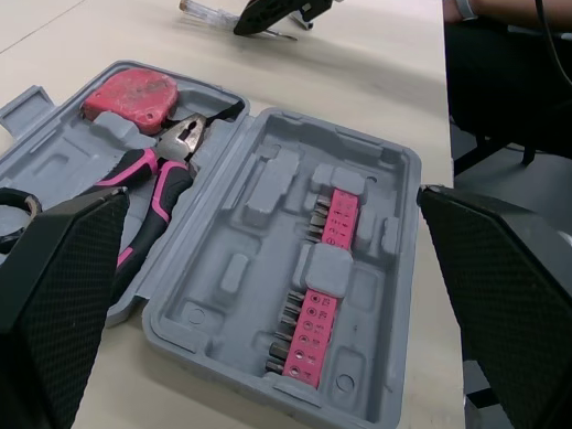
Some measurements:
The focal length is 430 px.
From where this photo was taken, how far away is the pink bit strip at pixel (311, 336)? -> Roughly 0.204 m.
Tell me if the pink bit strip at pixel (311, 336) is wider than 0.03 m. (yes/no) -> no
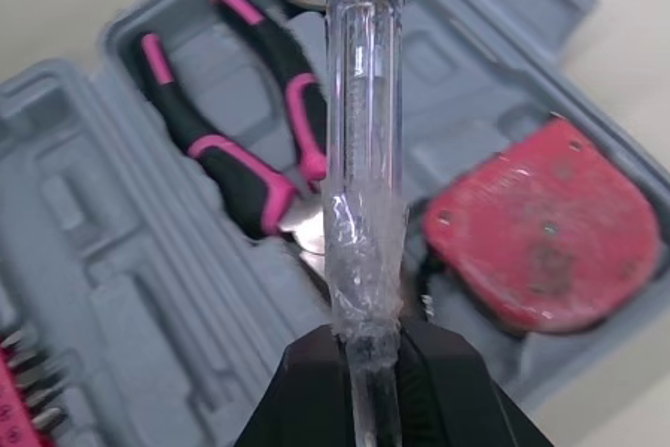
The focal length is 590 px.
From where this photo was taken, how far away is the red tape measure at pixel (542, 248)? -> Roughly 0.165 m.
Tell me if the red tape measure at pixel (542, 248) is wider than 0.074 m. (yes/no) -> no
